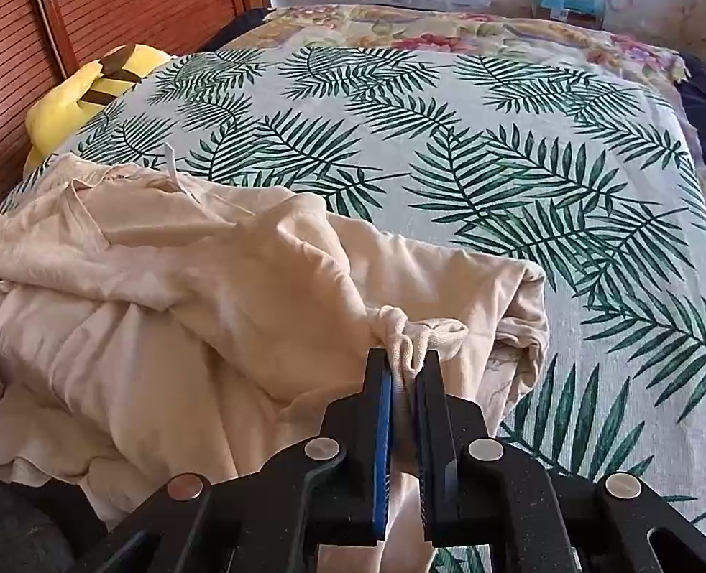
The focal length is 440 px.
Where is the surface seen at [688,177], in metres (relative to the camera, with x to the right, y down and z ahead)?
(0.260, -0.082, 0.268)

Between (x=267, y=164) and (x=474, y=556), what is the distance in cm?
31.3

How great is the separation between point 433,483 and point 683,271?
242mm

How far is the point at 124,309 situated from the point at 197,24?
1131 mm

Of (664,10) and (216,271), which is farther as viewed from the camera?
(664,10)

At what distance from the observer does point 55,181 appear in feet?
1.094

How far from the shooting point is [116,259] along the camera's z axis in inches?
11.06

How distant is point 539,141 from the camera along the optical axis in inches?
12.58

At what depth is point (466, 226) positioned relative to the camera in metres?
0.275

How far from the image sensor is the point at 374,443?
0.088 m

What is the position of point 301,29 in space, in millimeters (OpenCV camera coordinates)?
(-161, -709, 1090)

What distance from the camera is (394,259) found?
0.224 metres

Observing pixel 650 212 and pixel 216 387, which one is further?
pixel 650 212

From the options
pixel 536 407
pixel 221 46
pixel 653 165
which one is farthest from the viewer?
pixel 221 46

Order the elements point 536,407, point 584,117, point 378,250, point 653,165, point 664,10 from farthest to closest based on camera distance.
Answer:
point 664,10 > point 584,117 > point 653,165 > point 378,250 > point 536,407

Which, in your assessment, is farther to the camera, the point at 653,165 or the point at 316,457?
the point at 653,165

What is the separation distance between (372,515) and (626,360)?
188mm

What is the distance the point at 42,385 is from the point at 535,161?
1.235ft

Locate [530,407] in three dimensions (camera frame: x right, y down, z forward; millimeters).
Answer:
(84, 60, 197)

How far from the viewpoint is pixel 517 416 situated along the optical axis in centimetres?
19.6

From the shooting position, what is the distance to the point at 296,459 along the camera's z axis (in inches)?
3.17

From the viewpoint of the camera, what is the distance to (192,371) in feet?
0.721

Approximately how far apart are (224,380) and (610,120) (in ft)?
1.210
